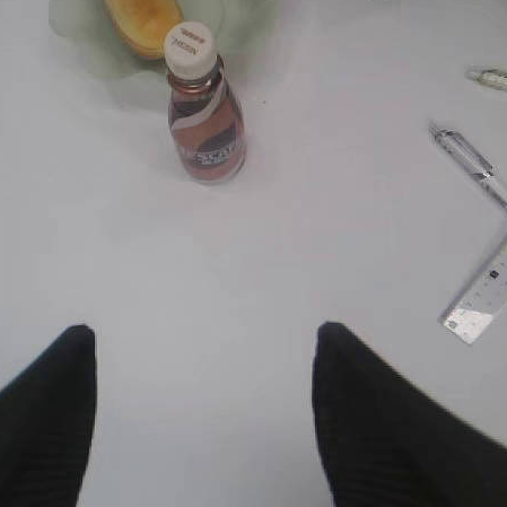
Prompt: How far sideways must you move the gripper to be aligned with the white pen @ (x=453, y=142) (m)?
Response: Right 0.208 meters.

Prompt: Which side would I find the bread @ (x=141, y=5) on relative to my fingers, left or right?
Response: Left.

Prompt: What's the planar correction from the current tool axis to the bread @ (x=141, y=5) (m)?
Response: Left 0.050 meters; up 0.071 meters.

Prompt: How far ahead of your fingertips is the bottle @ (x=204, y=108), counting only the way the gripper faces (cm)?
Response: 27.7 centimeters.

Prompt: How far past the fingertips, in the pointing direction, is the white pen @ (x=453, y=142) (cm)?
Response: 35.0 centimeters.

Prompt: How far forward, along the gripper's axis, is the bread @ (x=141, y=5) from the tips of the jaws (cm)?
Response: 40.6 centimeters.

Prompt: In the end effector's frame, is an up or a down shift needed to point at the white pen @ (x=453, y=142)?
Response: Down.

